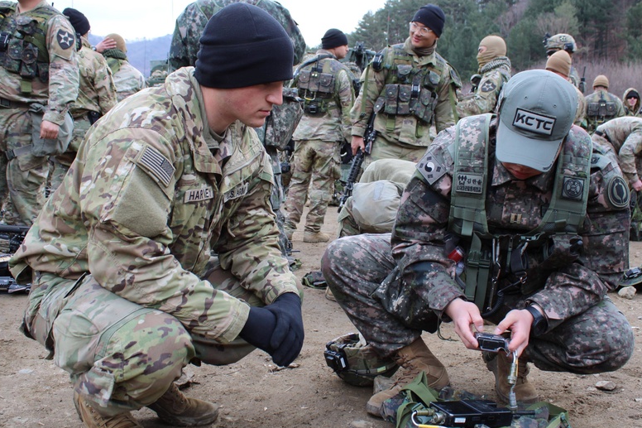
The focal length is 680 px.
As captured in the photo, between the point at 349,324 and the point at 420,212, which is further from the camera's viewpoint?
the point at 349,324

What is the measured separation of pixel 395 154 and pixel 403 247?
11.2ft

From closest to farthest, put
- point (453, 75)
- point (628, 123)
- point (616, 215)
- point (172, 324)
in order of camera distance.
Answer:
point (172, 324) < point (616, 215) < point (453, 75) < point (628, 123)

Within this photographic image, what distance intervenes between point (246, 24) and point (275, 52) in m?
0.12

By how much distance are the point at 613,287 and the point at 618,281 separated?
0.10 ft

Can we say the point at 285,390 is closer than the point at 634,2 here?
Yes

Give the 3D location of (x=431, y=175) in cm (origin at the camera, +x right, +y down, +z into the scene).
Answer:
(43, -15, 264)

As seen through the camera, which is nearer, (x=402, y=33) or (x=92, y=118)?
(x=92, y=118)

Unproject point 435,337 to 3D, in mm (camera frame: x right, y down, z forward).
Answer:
(645, 693, 3831)

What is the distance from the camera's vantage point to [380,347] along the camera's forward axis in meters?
2.83

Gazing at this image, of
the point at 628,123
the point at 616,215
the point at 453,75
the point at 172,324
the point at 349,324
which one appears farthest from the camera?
the point at 628,123

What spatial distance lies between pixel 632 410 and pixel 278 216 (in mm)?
3045

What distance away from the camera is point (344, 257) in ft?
9.47

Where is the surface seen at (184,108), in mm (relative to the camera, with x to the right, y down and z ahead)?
(-442, -342, 2224)

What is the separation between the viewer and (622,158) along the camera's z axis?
7.66 m

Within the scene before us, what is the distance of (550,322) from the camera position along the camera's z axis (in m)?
2.47

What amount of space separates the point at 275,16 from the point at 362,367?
2557 millimetres

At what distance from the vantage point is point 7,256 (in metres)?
5.18

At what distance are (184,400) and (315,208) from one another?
182 inches

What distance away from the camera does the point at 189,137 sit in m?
2.21

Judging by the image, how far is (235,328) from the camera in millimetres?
2108

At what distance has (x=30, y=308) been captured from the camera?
235 centimetres

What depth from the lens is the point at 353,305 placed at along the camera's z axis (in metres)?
2.83
